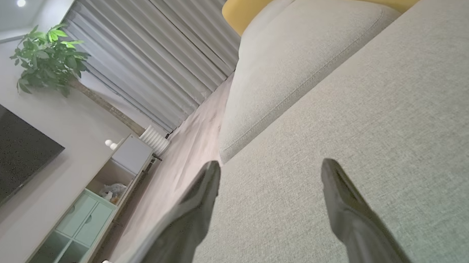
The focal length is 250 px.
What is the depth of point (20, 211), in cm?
197.8
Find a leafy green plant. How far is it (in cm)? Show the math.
Location: (47, 59)
Opposite edges: (26, 92), (68, 36)
Span in the image = √((68 - 26)² + (92 - 36)²) = 70 px
Physical span ≈ 79.0 cm
Depth = focal length · physical span / span in the image = 250 · 79.0 / 70 = 282.1 cm
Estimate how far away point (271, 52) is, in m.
0.844
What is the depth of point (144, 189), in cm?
275.4
